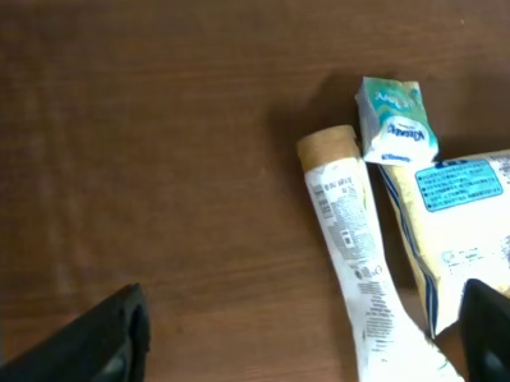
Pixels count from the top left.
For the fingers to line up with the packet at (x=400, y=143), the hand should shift 71 mm to the right.
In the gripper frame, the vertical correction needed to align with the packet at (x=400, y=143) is 57 mm down.
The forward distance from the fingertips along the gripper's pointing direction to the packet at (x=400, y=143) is 218 mm.
